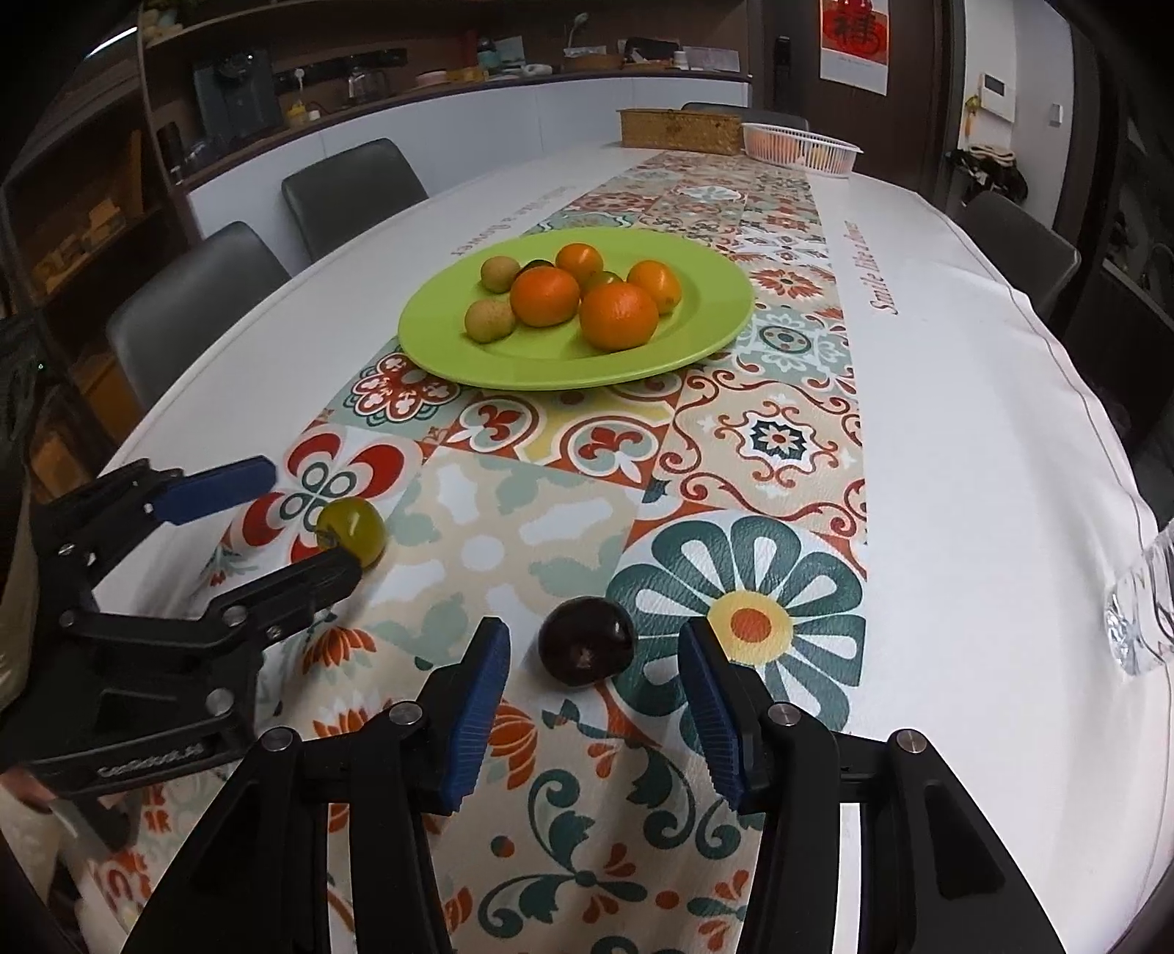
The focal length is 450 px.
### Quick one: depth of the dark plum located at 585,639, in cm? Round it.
12 cm

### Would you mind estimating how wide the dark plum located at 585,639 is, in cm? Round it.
3 cm

